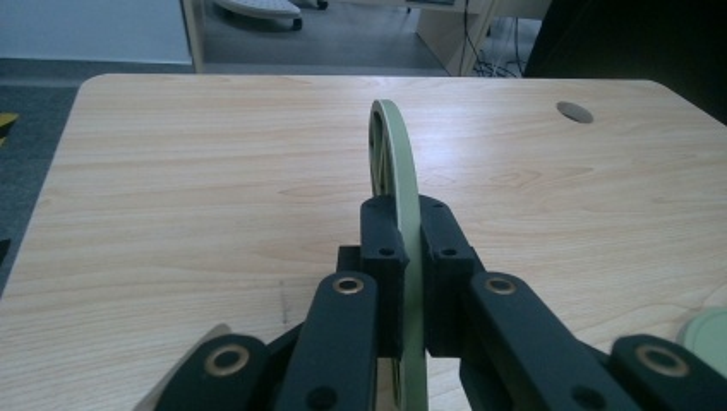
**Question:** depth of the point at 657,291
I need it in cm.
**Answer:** approximately 29.1 centimetres

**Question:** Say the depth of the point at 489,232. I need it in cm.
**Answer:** approximately 30.4 centimetres

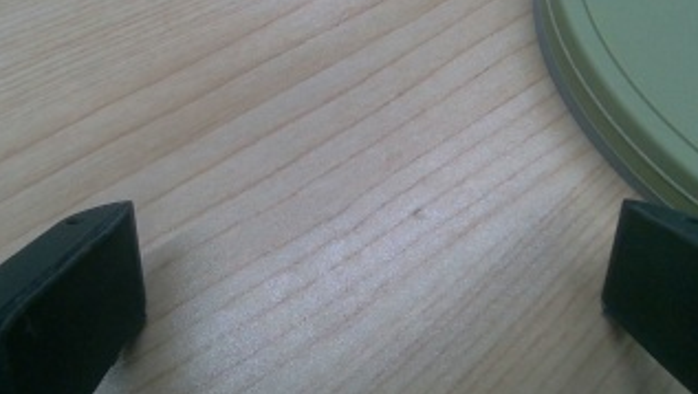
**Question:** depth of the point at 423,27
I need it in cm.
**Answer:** approximately 13.0 centimetres

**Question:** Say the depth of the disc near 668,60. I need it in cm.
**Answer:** approximately 11.1 centimetres

